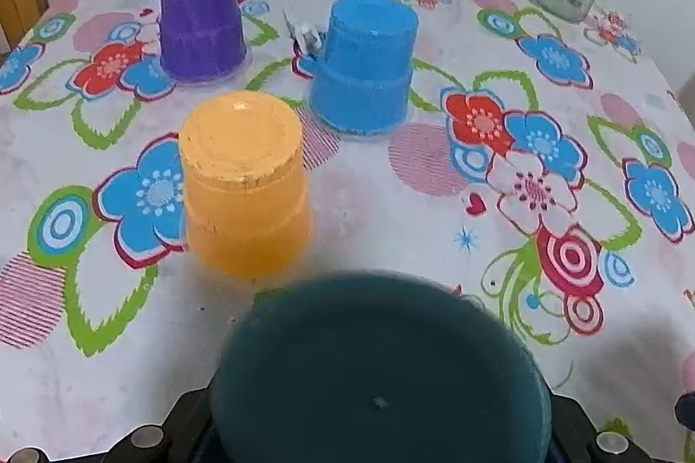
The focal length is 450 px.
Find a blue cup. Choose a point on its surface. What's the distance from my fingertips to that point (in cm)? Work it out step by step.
Where the fingertips would meet: pixel (374, 350), depth ≈ 13.1 cm
Blue cup: pixel (367, 62), depth ≈ 24.5 cm
Ahead = object depth - fingertip depth = 24.5 - 13.1 = 11.4 cm
Right of the fingertips ≈ -0.4 cm
Down from the fingertips ≈ -13.4 cm
Total distance = sqrt(ahead^2 + right^2 + down^2) = sqrt(11.4^2 + (-0.4)^2 + (-13.4)^2) = 17.6 cm
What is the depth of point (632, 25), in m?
0.599
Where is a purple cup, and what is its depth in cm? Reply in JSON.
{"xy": [200, 22], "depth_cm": 25.7}
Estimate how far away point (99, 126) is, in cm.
26.4
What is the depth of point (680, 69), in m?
0.662
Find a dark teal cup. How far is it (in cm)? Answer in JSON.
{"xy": [382, 414], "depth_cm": 8.0}
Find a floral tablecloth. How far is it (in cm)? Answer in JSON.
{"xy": [553, 178], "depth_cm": 30.5}
